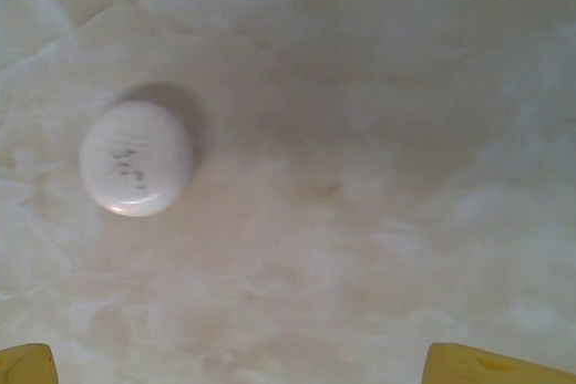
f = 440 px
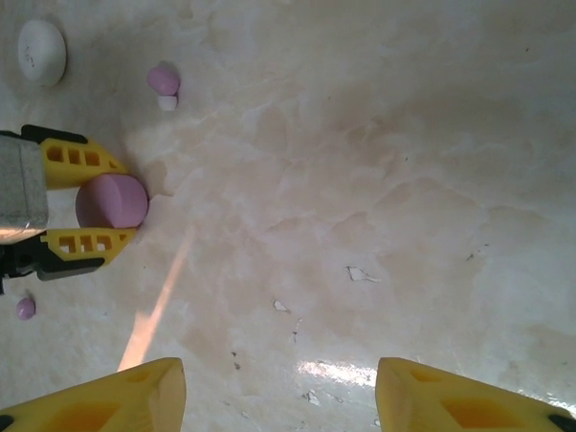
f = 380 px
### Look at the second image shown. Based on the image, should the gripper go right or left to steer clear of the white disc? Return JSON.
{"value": "right"}

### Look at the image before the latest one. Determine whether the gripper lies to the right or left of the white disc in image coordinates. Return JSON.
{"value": "right"}

